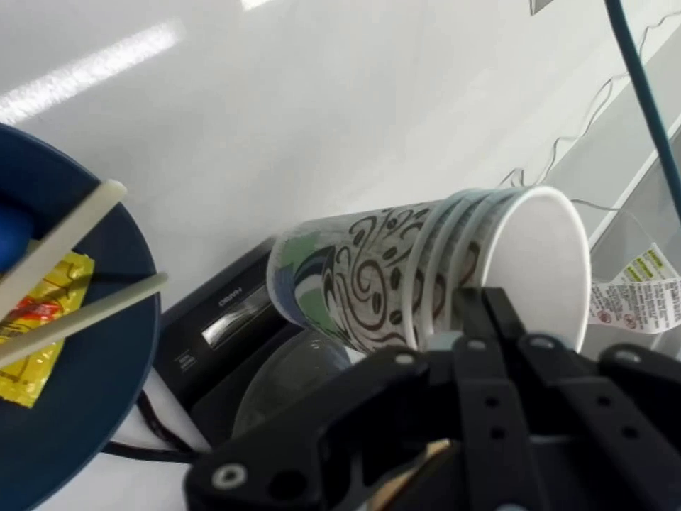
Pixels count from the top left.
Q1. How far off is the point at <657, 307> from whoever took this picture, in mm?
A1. 328 mm

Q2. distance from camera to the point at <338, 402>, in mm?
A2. 105 mm

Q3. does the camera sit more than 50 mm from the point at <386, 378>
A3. yes

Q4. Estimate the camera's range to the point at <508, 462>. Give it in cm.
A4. 7.8 cm

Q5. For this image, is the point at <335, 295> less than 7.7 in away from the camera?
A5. no

